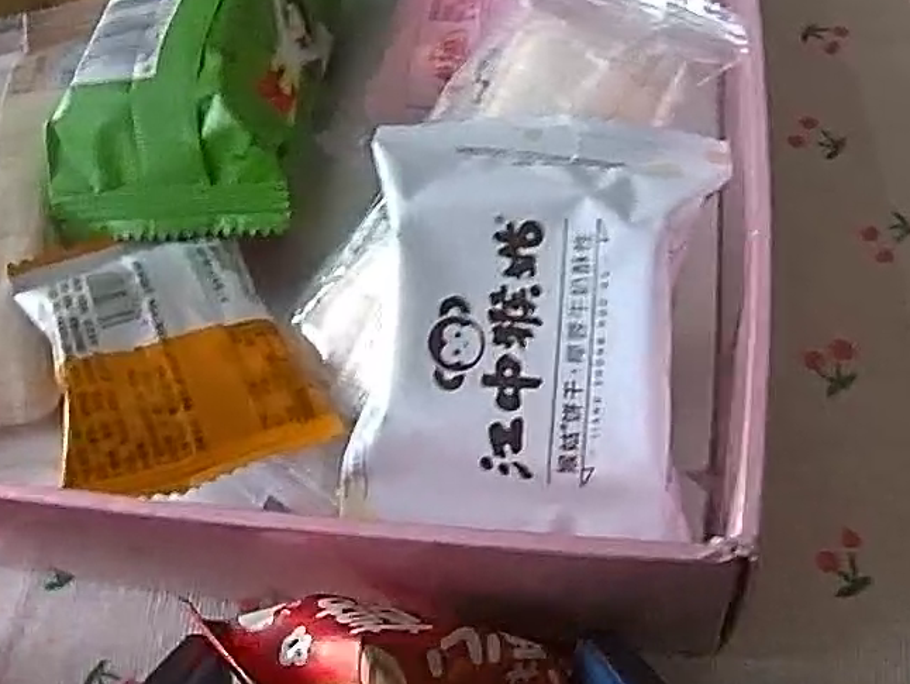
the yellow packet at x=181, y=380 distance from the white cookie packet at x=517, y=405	6.1 cm
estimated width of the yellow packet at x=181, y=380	4.2 cm
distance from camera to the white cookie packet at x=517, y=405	16.8 cm
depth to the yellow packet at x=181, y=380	18.5 cm
